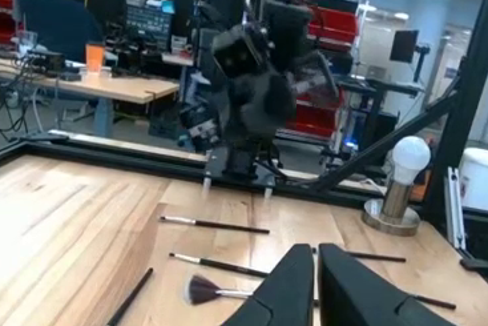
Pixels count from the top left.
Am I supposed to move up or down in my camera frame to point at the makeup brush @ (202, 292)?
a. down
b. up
a
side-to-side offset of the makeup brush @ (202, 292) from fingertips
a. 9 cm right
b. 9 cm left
b
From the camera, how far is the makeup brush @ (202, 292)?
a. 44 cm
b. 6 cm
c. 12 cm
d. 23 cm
a
